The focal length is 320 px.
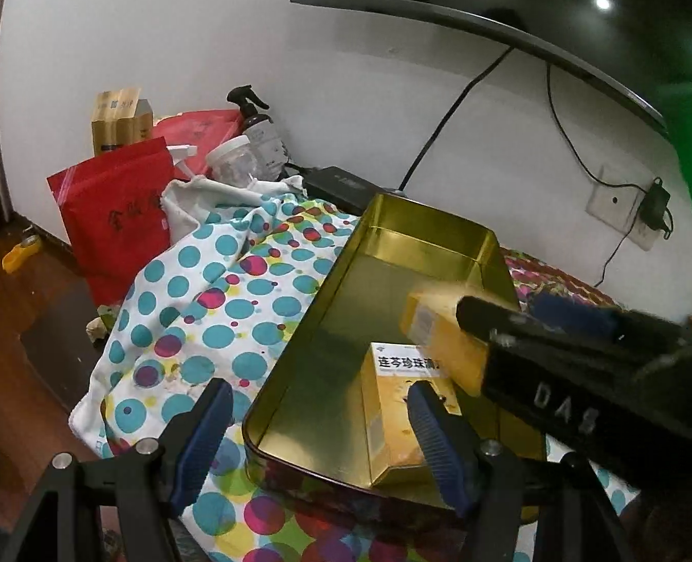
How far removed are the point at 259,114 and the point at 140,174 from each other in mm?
246

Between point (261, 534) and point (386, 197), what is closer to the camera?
point (261, 534)

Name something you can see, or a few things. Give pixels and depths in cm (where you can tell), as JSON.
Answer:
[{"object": "clear jar", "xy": [232, 160]}, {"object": "red bag", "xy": [119, 220], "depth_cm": 26.6}, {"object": "dotted cloth", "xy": [201, 302], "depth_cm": 24.2}, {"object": "dark spray bottle", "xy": [260, 125], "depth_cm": 44.7}]

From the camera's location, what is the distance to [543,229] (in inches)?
17.59

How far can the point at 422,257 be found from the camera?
37.1 centimetres

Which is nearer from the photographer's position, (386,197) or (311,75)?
(386,197)

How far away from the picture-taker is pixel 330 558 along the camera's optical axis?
114 millimetres

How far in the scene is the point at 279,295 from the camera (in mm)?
272

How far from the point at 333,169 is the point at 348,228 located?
0.151 metres

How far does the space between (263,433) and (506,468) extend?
13.7 centimetres

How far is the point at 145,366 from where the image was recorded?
183mm

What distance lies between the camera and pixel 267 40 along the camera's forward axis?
41.9 cm

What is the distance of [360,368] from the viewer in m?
0.222

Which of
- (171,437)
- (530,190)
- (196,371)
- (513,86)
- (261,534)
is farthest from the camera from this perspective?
(530,190)

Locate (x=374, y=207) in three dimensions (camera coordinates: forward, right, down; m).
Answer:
(0.375, 0.035, -0.088)

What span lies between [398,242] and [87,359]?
444mm

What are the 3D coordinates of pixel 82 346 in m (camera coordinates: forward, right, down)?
(0.321, -0.368, 0.088)

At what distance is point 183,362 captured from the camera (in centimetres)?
19.5
